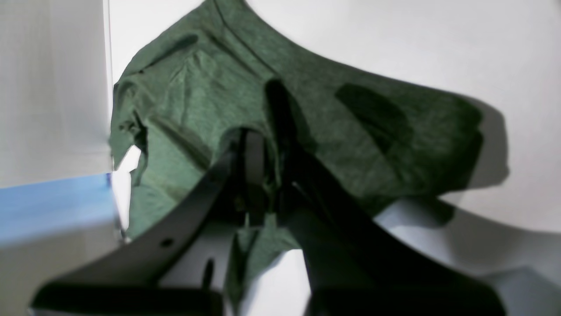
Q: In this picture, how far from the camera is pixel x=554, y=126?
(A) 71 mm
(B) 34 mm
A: A
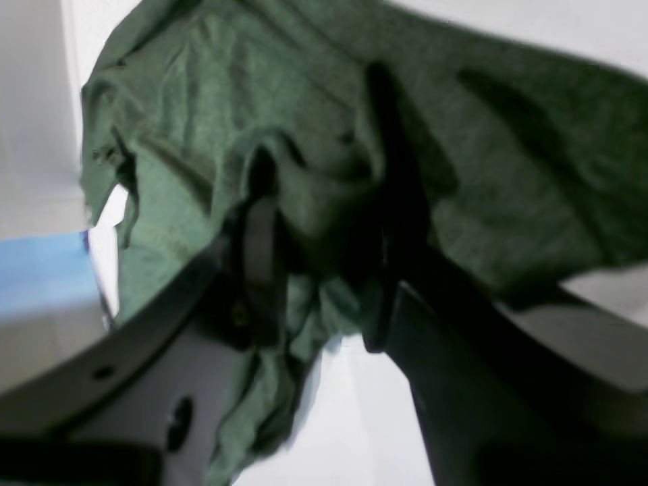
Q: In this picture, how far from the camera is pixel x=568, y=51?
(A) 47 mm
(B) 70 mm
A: B
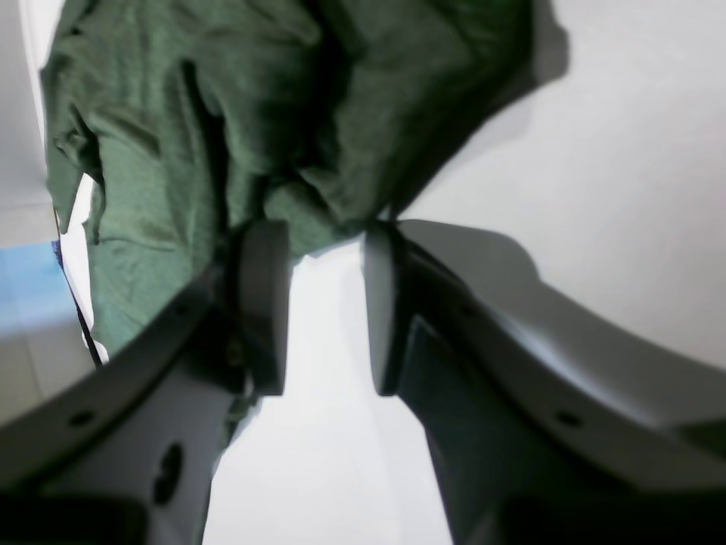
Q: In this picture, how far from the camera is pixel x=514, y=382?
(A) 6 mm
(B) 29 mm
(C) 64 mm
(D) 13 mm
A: C
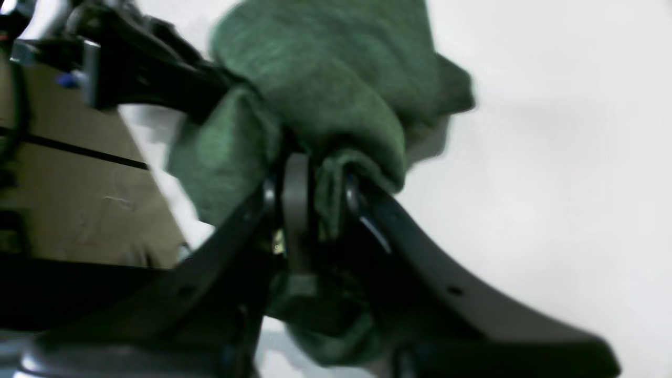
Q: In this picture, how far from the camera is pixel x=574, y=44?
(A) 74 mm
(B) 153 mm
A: B
